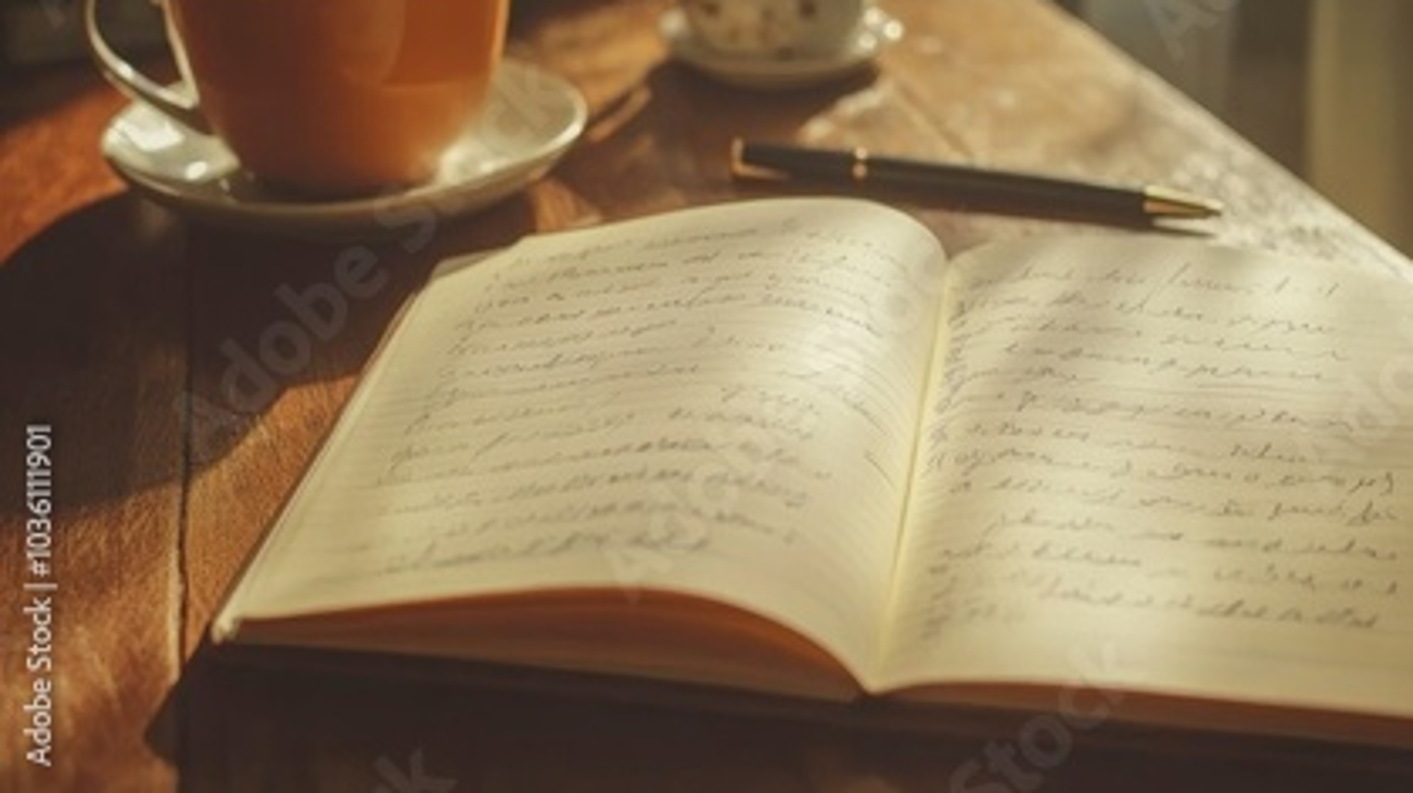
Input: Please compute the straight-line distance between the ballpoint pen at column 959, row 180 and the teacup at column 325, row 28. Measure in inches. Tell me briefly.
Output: Close to 7.4 inches.
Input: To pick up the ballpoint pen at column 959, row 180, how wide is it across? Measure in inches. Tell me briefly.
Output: 0.4 inches or so.
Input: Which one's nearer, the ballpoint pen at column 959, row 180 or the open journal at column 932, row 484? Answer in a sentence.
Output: It's the open journal.
